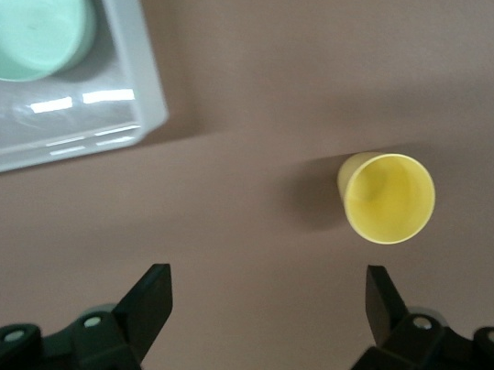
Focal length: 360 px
Question: To reach the cup from the image centre, should the gripper move away from or towards the image's right edge?
Answer: towards

Question: On a round trip from its current spot to the cup and back, does the gripper's return leg head left in the camera view?
Answer: yes

